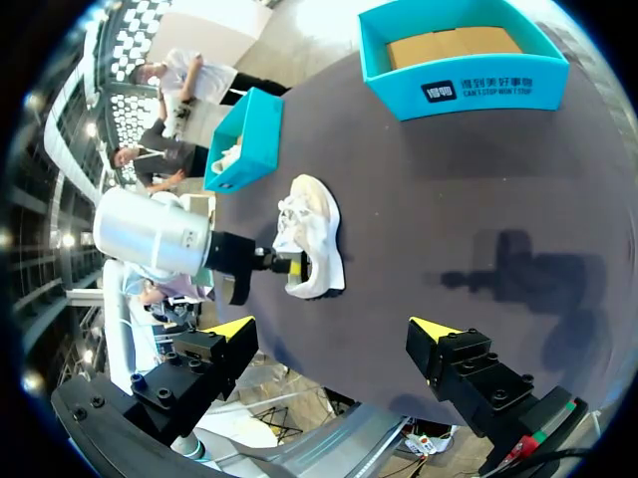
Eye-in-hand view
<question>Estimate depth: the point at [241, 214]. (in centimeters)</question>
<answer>77.6</answer>
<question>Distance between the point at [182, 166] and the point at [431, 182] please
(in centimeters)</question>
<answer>201.7</answer>
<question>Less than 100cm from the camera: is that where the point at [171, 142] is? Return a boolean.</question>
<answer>False</answer>
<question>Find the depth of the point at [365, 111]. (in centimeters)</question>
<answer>42.4</answer>
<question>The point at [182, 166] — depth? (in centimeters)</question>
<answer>146.9</answer>
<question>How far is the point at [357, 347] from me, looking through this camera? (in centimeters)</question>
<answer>43.2</answer>
